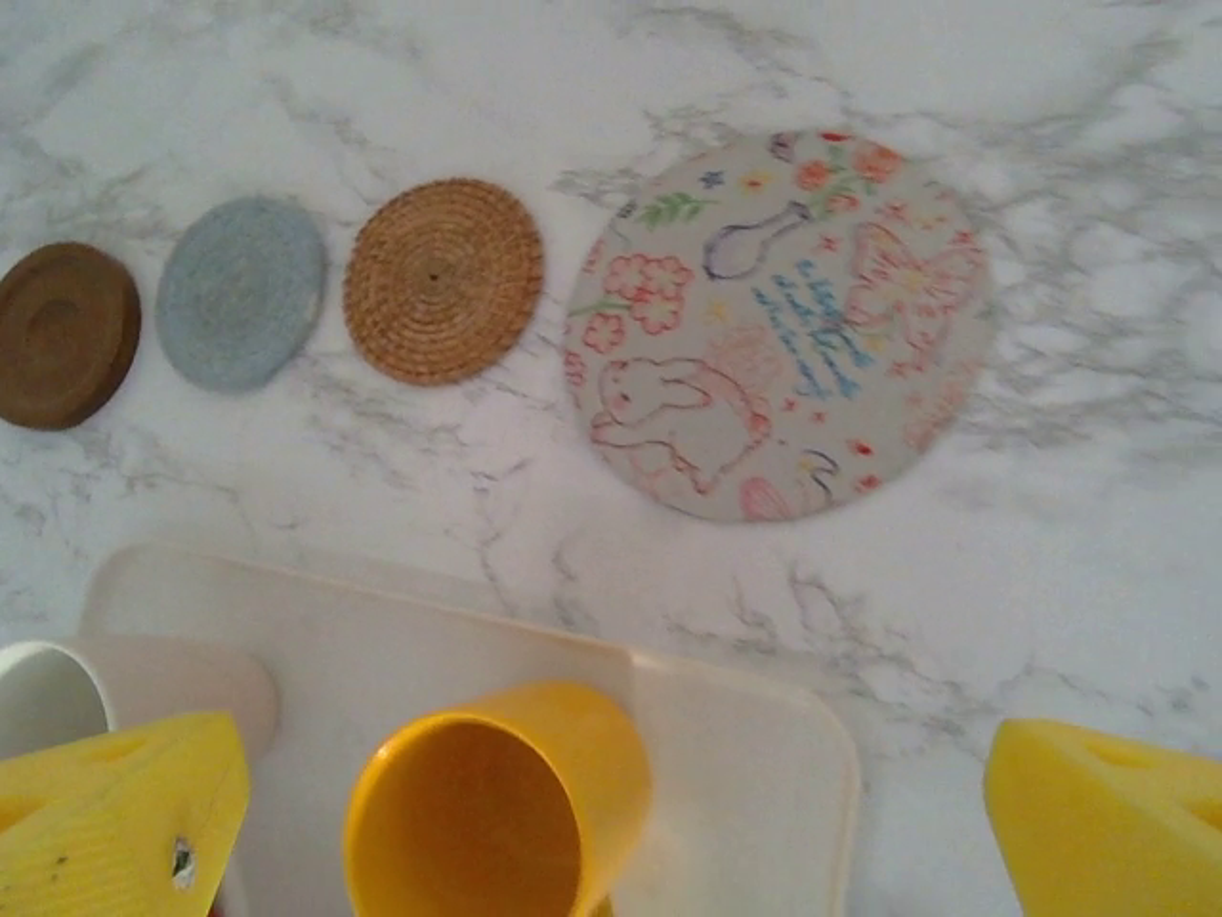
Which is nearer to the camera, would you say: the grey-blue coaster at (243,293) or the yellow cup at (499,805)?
The yellow cup

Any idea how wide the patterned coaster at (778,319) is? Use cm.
~18.1 centimetres

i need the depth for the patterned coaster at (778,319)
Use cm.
~32.6 centimetres

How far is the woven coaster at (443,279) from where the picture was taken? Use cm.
~36.8 centimetres

